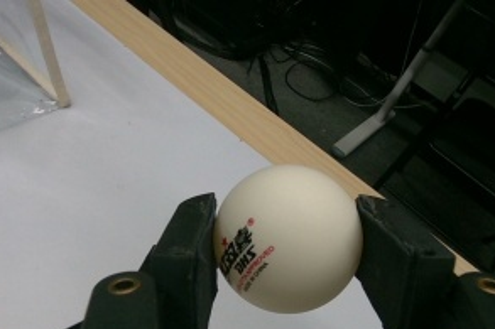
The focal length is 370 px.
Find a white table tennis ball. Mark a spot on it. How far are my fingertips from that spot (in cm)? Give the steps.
Where the fingertips would meet: pixel (285, 223), depth ≈ 11.2 cm
White table tennis ball: pixel (288, 225), depth ≈ 8.4 cm
Forward = object depth - fingertip depth = 8.4 - 11.2 = -2.8 cm
Right of the fingertips ≈ -0.2 cm
Down from the fingertips ≈ -0.1 cm
Total distance = √(forward² + right² + down²) = √((-2.8)² + (-0.2)² + (-0.1)²) = 2.8 cm
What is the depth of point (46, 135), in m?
0.343
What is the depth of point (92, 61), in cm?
42.6
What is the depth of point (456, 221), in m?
1.430
